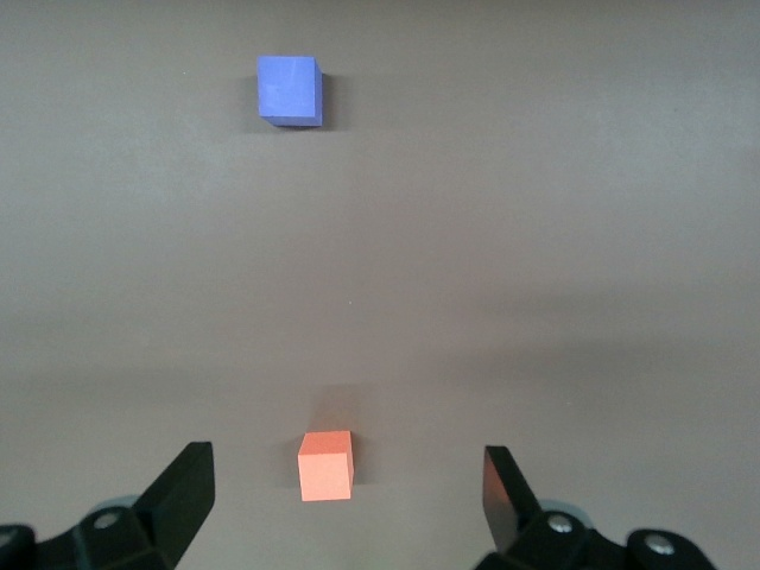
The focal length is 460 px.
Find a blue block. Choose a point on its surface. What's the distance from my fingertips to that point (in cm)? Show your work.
Where the fingertips would meet: pixel (352, 454), depth ~ 16.4 cm
Blue block: pixel (289, 77), depth ~ 46.9 cm
Forward = object depth - fingertip depth = 46.9 - 16.4 = 30.5 cm
Right of the fingertips ~ -8.5 cm
Down from the fingertips ~ -27.4 cm
Distance = sqrt(forward**2 + right**2 + down**2) = sqrt(30.5**2 + (-8.5)**2 + (-27.4)**2) = 41.9 cm
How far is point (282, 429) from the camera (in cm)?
60.9
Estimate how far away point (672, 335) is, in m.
0.589
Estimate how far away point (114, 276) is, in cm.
57.0
